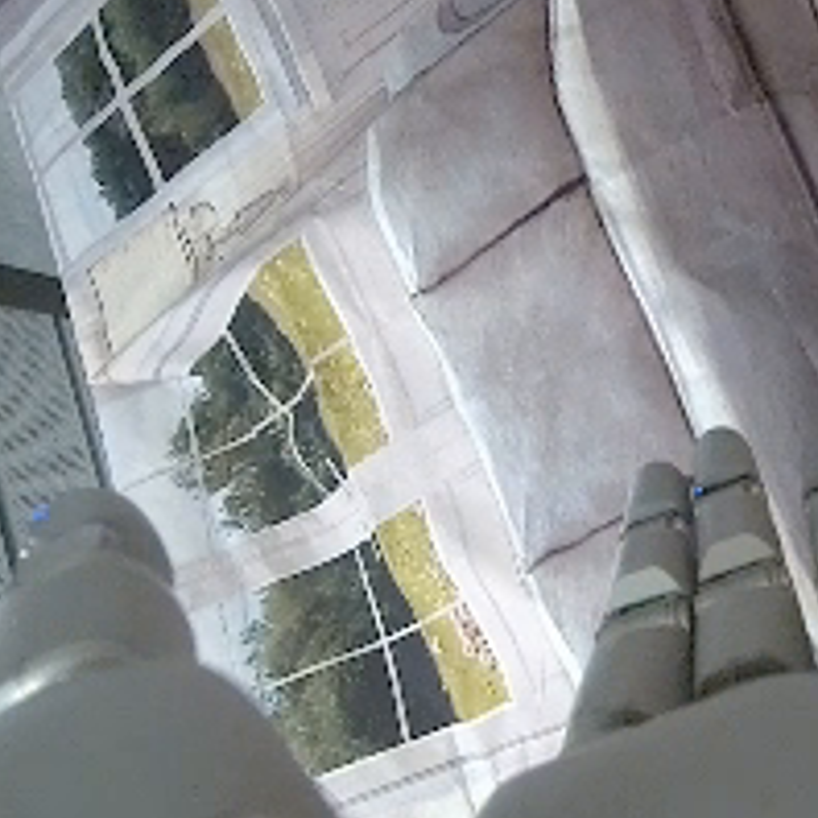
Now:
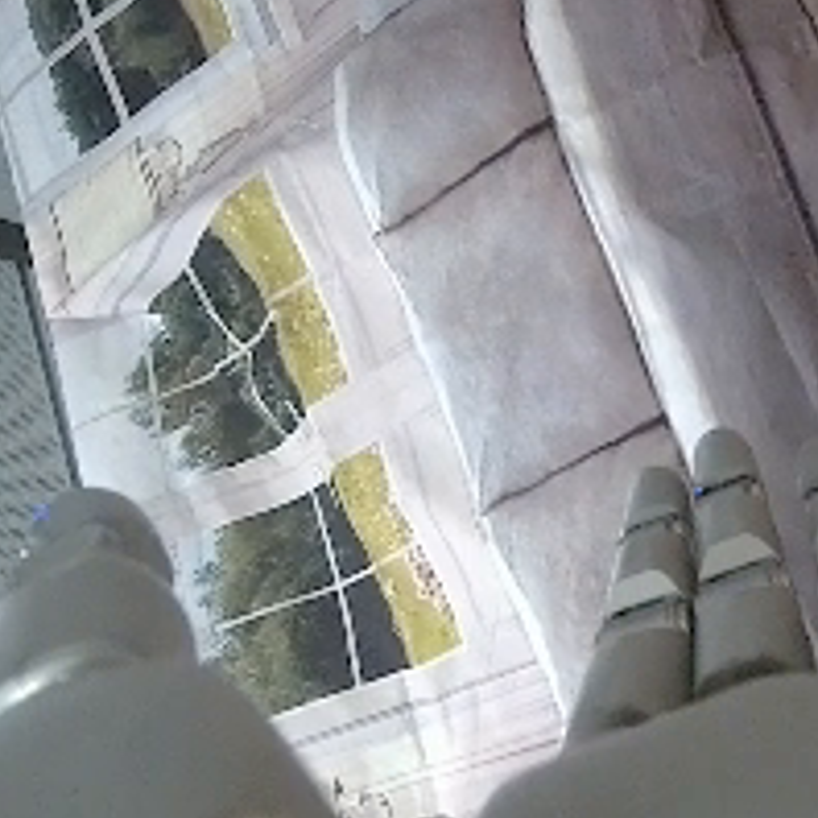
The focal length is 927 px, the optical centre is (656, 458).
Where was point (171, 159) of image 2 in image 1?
[206, 222]
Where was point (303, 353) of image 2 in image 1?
[344, 415]
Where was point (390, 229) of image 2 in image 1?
[426, 290]
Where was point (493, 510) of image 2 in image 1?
[538, 567]
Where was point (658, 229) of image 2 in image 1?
[696, 283]
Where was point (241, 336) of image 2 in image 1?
[281, 397]
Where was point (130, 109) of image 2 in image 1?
[164, 175]
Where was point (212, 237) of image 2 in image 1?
[250, 302]
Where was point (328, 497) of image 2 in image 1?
[371, 554]
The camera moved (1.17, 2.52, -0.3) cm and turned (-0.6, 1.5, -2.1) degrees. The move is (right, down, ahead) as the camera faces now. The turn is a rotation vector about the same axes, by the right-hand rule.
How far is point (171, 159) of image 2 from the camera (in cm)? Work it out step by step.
Match in image 1: (206, 222)
Lens distortion: small, but non-square pixels can throw off triangulation
Estimated depth ≈ 77.3 cm
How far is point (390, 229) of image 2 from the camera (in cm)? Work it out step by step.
Match in image 1: (426, 290)
Lens distortion: small, but non-square pixels can throw off triangulation
Estimated depth ≈ 61.8 cm
